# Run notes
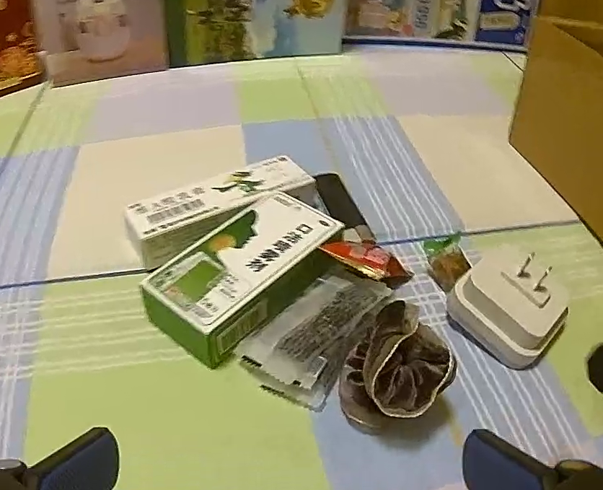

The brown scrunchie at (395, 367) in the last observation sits 9.3 in from the camera.
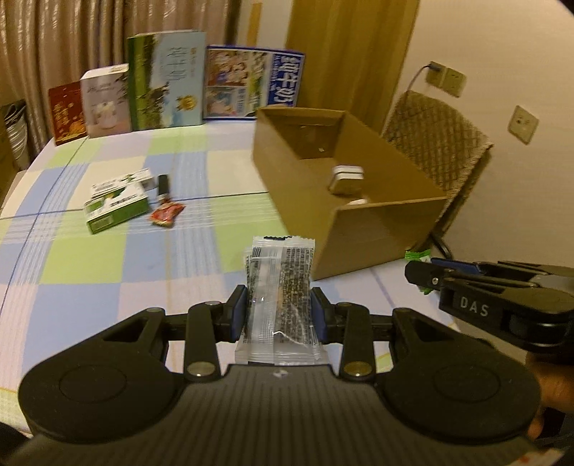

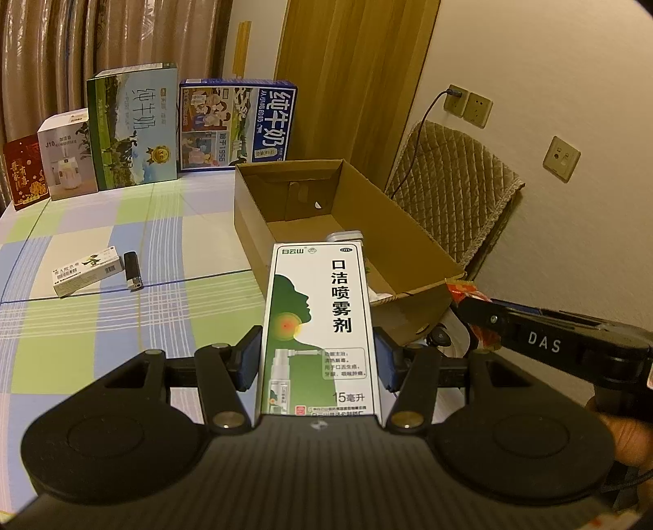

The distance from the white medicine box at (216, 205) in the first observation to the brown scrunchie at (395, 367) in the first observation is 6.6 in.
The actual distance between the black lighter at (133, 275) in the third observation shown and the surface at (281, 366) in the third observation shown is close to 15.6 in.
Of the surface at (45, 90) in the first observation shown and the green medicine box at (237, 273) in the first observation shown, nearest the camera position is the green medicine box at (237, 273) in the first observation shown.
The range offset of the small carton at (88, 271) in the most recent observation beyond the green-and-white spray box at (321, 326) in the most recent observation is 8.9 in.
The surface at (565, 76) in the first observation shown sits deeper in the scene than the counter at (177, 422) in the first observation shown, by 5.1 in.
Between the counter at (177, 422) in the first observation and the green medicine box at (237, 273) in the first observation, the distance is 3.4 in.
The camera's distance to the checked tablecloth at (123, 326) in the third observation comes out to 13.9 in.
